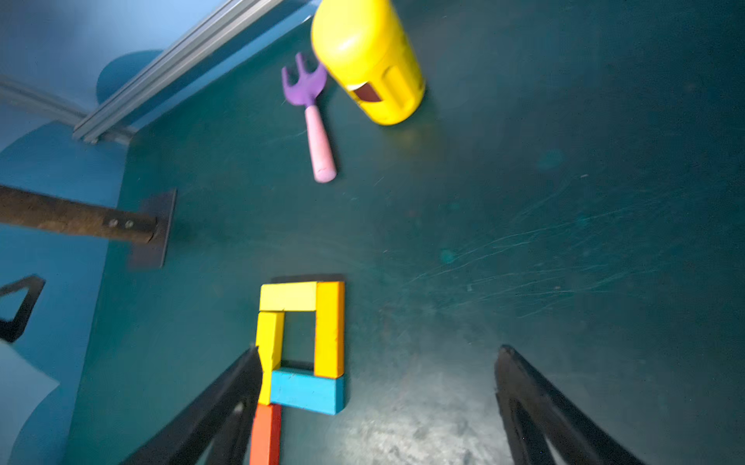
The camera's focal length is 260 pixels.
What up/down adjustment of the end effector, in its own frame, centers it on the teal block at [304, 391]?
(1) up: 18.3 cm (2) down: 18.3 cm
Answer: 2
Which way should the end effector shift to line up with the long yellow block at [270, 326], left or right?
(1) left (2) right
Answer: 1
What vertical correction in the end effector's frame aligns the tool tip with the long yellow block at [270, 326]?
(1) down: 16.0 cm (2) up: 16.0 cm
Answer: 1
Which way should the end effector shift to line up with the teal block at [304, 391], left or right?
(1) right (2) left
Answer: 2
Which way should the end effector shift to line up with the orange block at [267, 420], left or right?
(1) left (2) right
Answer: 1
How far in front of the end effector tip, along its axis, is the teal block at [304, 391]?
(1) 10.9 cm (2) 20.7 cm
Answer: 1
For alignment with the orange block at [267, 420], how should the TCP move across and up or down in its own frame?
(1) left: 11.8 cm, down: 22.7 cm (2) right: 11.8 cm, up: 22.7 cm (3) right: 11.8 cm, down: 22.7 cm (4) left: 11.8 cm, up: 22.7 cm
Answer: 1
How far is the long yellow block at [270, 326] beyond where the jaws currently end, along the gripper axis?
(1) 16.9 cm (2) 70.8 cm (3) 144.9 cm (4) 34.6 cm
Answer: 1
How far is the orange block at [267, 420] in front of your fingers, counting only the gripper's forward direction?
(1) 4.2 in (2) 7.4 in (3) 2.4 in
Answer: 1
